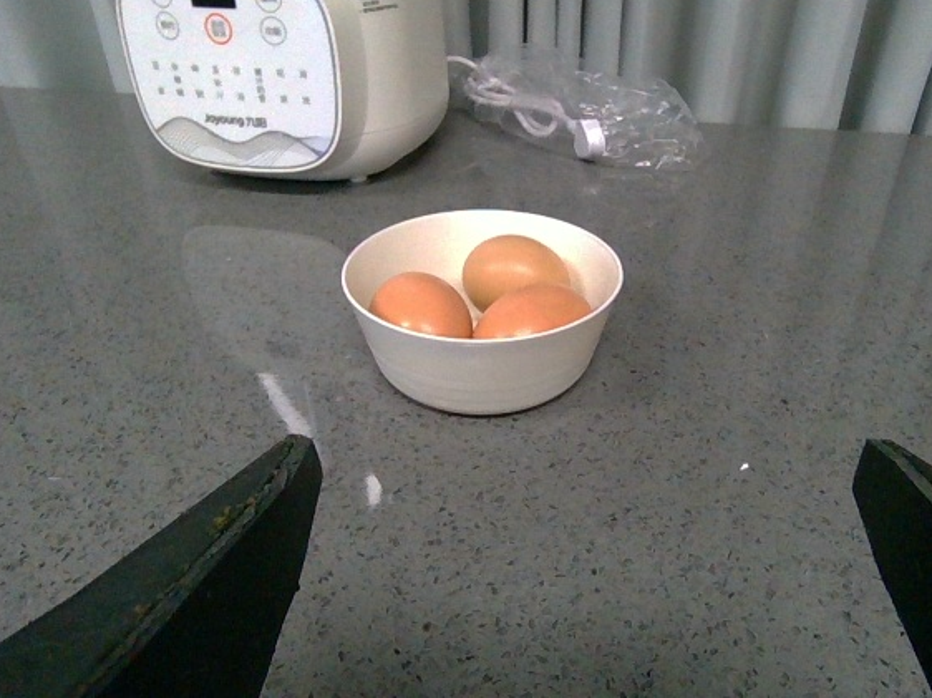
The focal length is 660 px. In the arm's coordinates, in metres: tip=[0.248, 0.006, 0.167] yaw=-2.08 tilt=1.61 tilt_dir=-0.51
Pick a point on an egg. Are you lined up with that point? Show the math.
Egg: at (415, 300)
Going straight down, the gripper lands: below the image
Offset right in the image ≈ -0.053 m
Offset up in the image ≈ 0.163 m
Image right, in the arm's axes = (cos(yaw), sin(yaw)) = (cos(-2.08), sin(-2.08)) = (-0.487, -0.873)
Image up, in the arm's axes = (-sin(yaw), cos(yaw)) = (0.873, -0.487)
Move = offset right × image right + offset up × image up = -0.053 × (-0.487, -0.873) + 0.163 × (0.873, -0.487) = (0.168, -0.033) m
Goal = tip + move = (0.248, 0.006) + (0.168, -0.033) = (0.416, -0.027) m
Distance to move = √(0.168² + (-0.033)²) = 0.171 m
Lined up (within 0.02 m)? 0.171 ≥ 0.02, so no
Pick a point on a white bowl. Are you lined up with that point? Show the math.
White bowl: at (460, 375)
Going straight down, the gripper lands: below the image
Offset right in the image ≈ -0.033 m
Offset up in the image ≈ 0.131 m
Image right, in the arm's axes = (cos(yaw), sin(yaw)) = (cos(-2.08), sin(-2.08)) = (-0.487, -0.873)
Image up, in the arm's axes = (-sin(yaw), cos(yaw)) = (0.873, -0.487)
Move = offset right × image right + offset up × image up = -0.033 × (-0.487, -0.873) + 0.131 × (0.873, -0.487) = (0.130, -0.035) m
Goal = tip + move = (0.248, 0.006) + (0.130, -0.035) = (0.378, -0.029) m
Distance to move = √(0.130² + (-0.035)²) = 0.135 m
Lined up (within 0.02 m)? 0.135 ≥ 0.02, so no
